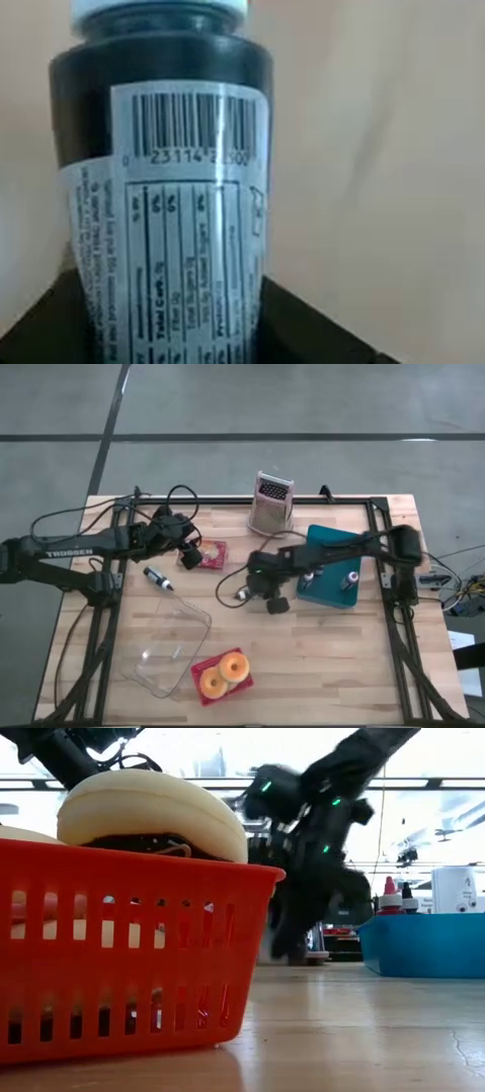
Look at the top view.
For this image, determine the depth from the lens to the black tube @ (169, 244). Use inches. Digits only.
3.2
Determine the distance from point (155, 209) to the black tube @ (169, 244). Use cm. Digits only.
0.5
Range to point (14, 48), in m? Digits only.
0.128
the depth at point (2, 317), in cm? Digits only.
12.3
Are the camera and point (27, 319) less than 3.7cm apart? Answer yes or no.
No.
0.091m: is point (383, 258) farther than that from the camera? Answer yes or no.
Yes.
